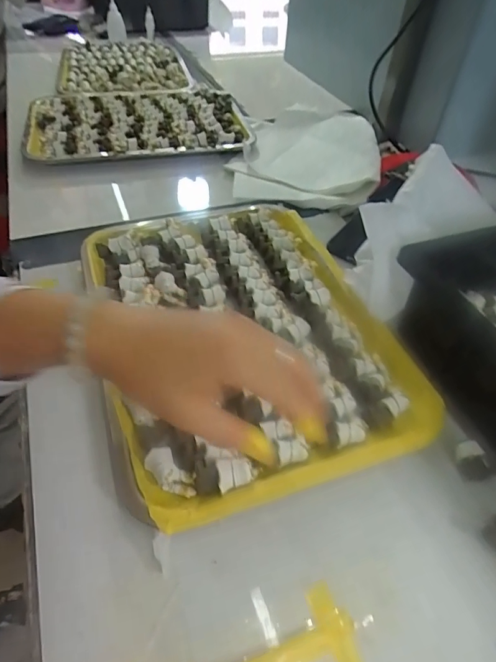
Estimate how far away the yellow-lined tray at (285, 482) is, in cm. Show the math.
Edges: (117, 467), (431, 384)
Actual size ~ 31.1 cm
Size in the image = sqrt((431 - 117)**2 + (467 - 384)**2) = 325 px
Focal length ~ 420 px
Distance = focal length * actual size / size in the image = 420 * 31.1 / 325 = 40.2 cm
